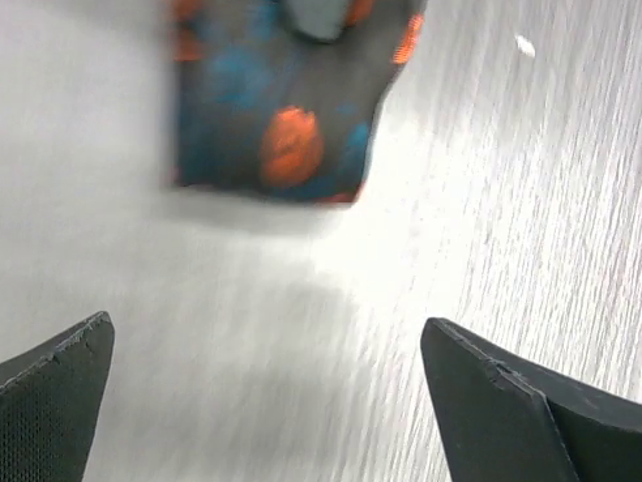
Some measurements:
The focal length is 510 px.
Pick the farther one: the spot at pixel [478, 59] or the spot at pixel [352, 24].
spot at pixel [478, 59]
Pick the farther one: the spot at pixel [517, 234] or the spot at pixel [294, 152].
spot at pixel [517, 234]
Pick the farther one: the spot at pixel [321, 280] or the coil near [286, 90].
spot at pixel [321, 280]
